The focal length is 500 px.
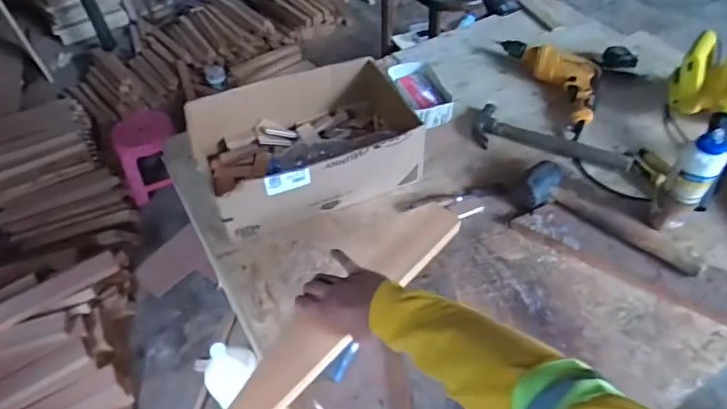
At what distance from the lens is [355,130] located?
40.99 inches

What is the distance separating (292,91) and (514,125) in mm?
467

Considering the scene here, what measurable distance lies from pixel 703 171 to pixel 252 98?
812 mm

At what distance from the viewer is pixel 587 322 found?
77.6 centimetres

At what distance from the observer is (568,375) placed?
35.0 cm

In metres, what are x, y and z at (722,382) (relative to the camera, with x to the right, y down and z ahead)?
(1.024, 0.507, 1.421)

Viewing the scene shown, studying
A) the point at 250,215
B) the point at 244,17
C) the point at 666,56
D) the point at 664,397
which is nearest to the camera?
the point at 664,397

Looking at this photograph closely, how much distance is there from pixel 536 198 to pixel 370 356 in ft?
1.329

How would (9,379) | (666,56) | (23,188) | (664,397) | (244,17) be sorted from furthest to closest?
(244,17), (23,188), (9,379), (666,56), (664,397)

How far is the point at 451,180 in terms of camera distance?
1008 millimetres

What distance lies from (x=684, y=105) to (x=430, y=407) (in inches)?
30.50

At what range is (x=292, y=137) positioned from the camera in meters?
1.052

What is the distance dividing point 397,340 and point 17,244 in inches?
72.36

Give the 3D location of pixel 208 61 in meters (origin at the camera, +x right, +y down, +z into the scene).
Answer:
(-0.757, -0.699, 2.434)

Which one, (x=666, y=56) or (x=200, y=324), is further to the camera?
(x=200, y=324)

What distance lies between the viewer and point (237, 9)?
2620 millimetres

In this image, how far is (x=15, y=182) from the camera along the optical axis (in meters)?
1.895

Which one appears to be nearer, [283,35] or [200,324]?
[200,324]

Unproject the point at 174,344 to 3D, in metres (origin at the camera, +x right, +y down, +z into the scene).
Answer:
(-0.610, 0.451, 1.607)

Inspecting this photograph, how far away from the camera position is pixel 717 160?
740 mm

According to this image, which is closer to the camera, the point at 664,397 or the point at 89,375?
the point at 664,397

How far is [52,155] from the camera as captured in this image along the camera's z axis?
1.939m

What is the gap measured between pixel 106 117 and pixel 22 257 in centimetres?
74.0
